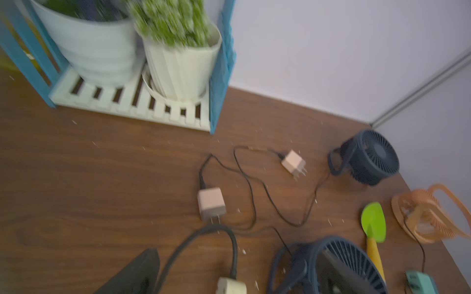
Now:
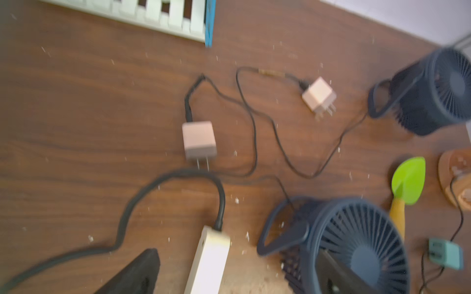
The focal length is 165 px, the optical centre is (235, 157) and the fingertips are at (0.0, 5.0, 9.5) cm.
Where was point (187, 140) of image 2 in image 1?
[203, 203]
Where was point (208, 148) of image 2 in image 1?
[219, 207]
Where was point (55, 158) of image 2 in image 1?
[94, 227]
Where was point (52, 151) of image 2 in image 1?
[94, 221]
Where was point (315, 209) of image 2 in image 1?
[308, 248]
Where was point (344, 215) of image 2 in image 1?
[329, 250]
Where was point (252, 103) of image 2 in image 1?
[247, 171]
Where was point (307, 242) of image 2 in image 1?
[308, 275]
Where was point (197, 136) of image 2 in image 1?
[210, 199]
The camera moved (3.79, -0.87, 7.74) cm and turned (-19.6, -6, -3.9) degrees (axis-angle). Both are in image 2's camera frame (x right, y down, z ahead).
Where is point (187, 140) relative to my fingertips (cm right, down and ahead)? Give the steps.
In image 1: (203, 203)
Lens distortion: small
Corrected for the turn = (203, 203) rotated by (19.6, 6, 3.9) degrees = (221, 144)
Parallax in x = 221 - 187 = 34 px
Pixels from centre = 221 - 235 = -14 px
Depth = (focal length * move right - pixels from centre * move ahead) / parallax = (165 * 3.79 - (-14) * 7.74) / 34 = (625.35 - (-108.36)) / 34 = 733.71 / 34 = 21.6 cm
Right of the camera ≈ -6.2 cm
Down from the camera ≈ -2.1 cm
From the fingertips = (right, down, depth) - fingertips = (-6.2, -2.1, 21.6) - (0.0, 5.0, 9.5) = (-6.2, -7.1, 12.1) cm
Between the fingers? no
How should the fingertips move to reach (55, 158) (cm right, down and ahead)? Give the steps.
In image 1: (94, 227)
Lens distortion: small
Corrected for the turn = (94, 227) rotated by (19.6, 6, 3.9) degrees = (127, 156)
Parallax in x = 127 - 55 = 72 px
Pixels from centre = 127 - 235 = -108 px
Depth = (focal length * move right - pixels from centre * move ahead) / parallax = (165 * 3.79 - (-108) * 7.74) / 72 = (625.35 - (-835.92)) / 72 = 1461.27 / 72 = 20.3 cm
Right of the camera = (x - centre x) * depth / focal length = (55 - 235) * 20.3 / 165 = -22.1 cm
Down from the camera = (y - centre y) * depth / focal length = (158 - 157) * 20.3 / 165 = 0.1 cm
From the fingertips = (right, down, depth) - fingertips = (-22.1, 0.1, 20.3) - (0.0, 5.0, 9.5) = (-22.1, -4.9, 10.8) cm
Between the fingers? no
